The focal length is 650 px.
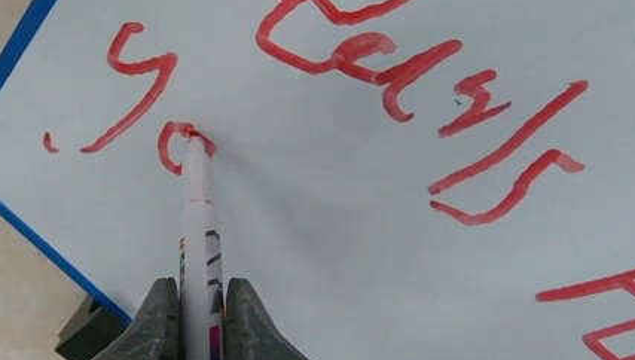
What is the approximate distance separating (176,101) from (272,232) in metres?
0.052

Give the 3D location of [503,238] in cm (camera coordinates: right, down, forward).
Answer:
(5.1, 1.7, 18.7)

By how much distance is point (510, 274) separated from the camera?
194 mm

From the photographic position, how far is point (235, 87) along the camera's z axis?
18.2cm

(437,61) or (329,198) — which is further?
(329,198)

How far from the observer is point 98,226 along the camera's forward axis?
229 mm

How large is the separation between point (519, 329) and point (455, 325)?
0.019 m

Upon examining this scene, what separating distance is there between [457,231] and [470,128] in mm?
34

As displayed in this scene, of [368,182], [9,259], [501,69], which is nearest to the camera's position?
[501,69]

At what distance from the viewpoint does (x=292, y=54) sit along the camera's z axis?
171mm

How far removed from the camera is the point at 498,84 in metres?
0.162

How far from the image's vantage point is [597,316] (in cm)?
19.2

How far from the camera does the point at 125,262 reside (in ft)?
0.774

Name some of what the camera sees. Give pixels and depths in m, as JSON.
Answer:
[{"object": "whiteboard", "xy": [339, 287], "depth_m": 0.212}, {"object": "marker", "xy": [197, 213], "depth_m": 0.157}]

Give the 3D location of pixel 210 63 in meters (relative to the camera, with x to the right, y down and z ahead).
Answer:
(-0.030, -0.033, 0.179)

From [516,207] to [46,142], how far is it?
0.150 m

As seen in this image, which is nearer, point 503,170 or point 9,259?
point 503,170

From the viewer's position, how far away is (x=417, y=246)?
0.647ft
